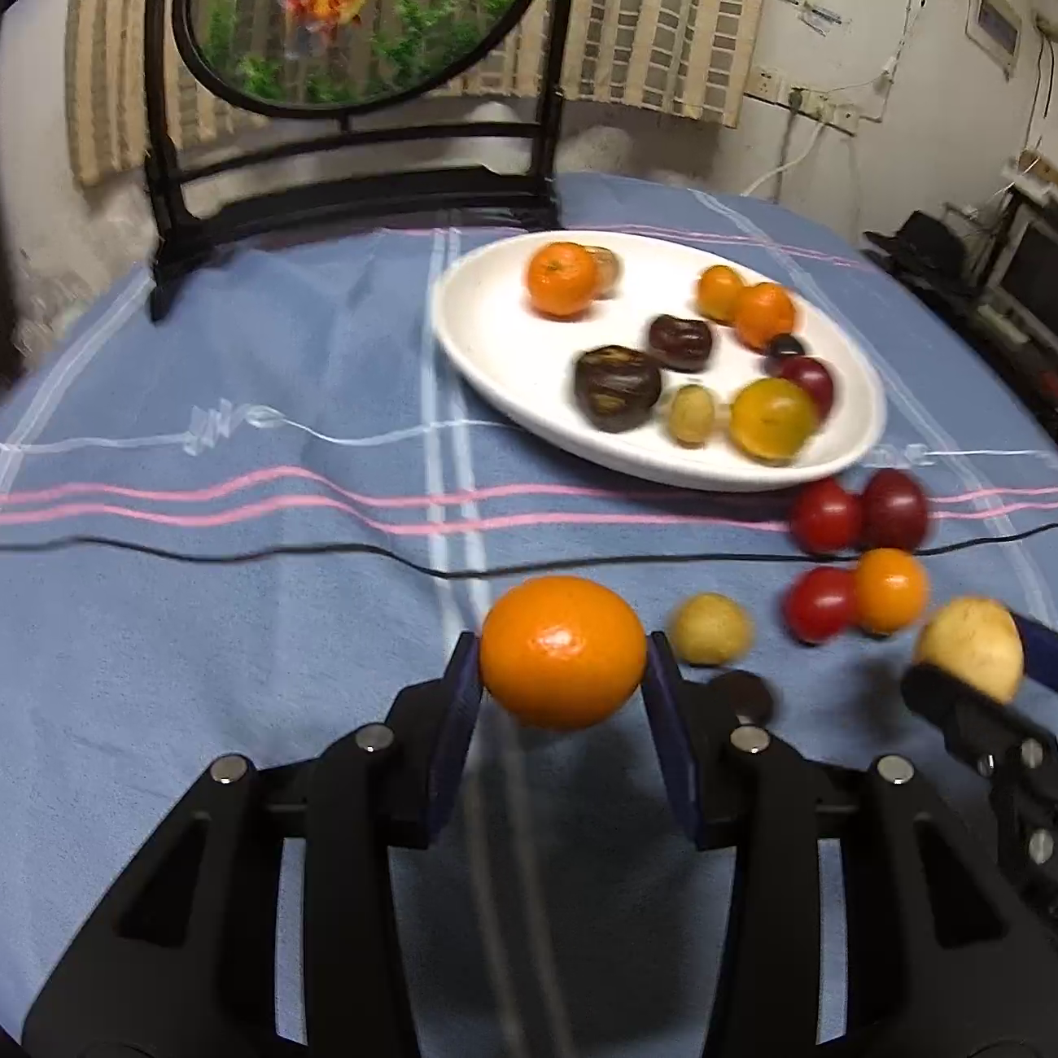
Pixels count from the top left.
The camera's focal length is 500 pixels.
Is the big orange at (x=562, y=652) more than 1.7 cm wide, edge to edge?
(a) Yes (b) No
(a) Yes

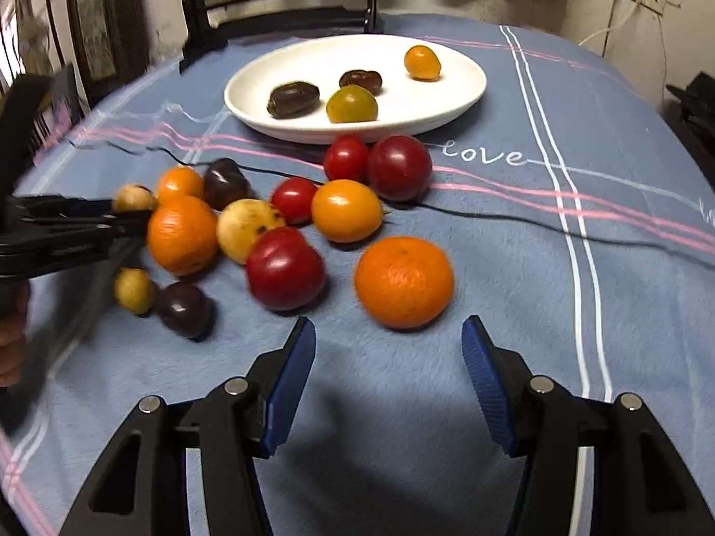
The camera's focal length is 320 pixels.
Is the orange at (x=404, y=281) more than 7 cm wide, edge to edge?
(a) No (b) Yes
(a) No

